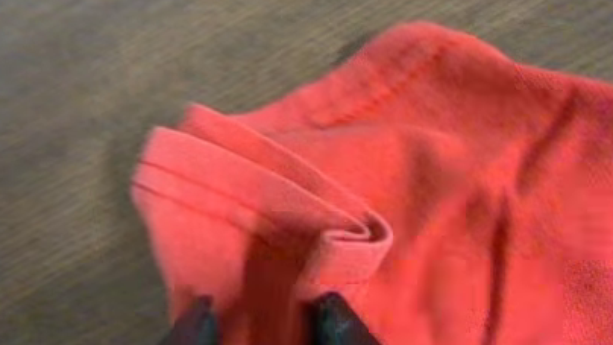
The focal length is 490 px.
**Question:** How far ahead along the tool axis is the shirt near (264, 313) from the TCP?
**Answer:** Approximately 0.8 centimeters.

